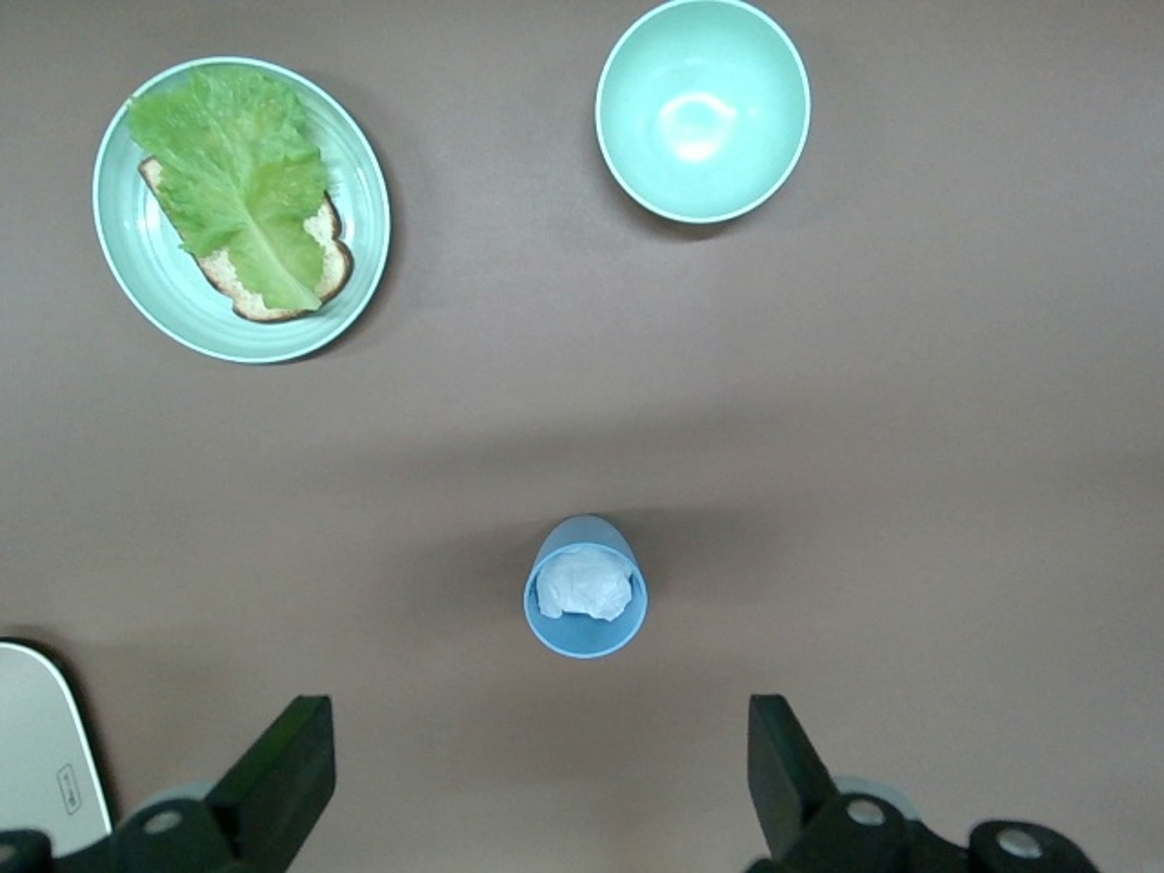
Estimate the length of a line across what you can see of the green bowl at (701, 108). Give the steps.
Real span ~ 13.6 cm
Edges: (595, 111), (808, 111)
Apparent span = 808 - 595 = 213 px
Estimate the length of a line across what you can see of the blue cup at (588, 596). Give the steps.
Real span ~ 8.3 cm
Edges: (540, 548), (630, 638)
Apparent span = sqrt((630 - 540)**2 + (638 - 548)**2) = 127 px
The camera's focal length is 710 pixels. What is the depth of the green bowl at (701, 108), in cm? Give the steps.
Depth = focal length * real span / apparent span = 710 * 13.6 / 213 = 45.3 cm
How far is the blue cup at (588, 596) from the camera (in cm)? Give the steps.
Depth = focal length * real span / apparent span = 710 * 8.3 / 127 = 46.4 cm
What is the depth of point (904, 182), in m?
0.499
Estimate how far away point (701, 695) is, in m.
0.577
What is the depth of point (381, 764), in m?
0.585
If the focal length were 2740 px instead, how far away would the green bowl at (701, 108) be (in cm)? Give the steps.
Depth = focal length * real span / apparent span = 2740 * 13.6 / 213 = 174.9 cm
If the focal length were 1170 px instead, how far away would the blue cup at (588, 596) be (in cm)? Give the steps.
Depth = focal length * real span / apparent span = 1170 * 8.3 / 127 = 76.5 cm
